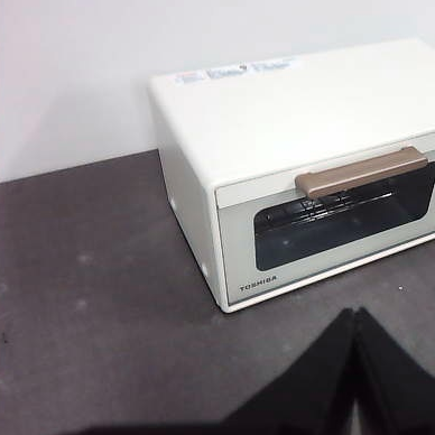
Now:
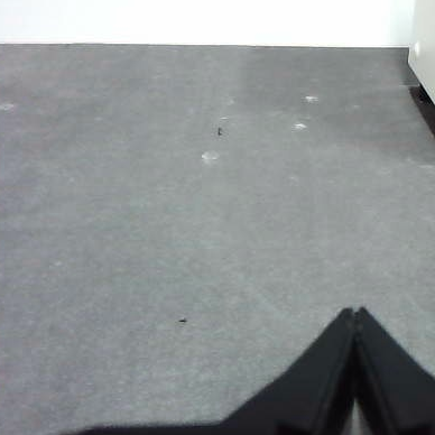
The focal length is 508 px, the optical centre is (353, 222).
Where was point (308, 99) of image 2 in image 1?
[82, 259]
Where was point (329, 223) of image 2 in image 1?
hidden
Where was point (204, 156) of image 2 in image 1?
out of view
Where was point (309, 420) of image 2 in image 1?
on the gripper
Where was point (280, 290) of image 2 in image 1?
out of view
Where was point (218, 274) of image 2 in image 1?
out of view
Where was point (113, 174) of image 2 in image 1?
out of view
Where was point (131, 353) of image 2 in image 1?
out of view
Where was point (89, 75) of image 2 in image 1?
out of view
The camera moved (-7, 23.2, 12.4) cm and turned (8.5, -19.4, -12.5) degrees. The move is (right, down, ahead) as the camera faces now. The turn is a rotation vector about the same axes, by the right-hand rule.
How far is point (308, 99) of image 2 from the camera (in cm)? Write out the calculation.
Match in image 1: (82, 259)
Lens distortion: small
With the camera's turn undone = (82, 259) rotated by (-8.5, 19.4, 12.5) degrees = (263, 291)
Disparity in y = 291 - 99 = 192 px
Pixels from centre = 291 - 222 = 69 px
Depth = (focal length * move down - pixels from centre * move ahead) / disparity = (508 * 23.2 - 69 * 12.4) / 192 = (11785.6 - 855.6) / 192 = 10930 / 192 = 56.9 cm
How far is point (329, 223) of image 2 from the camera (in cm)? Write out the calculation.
Match in image 1: hidden, so can't triangulate
Depth: about 37.2 cm
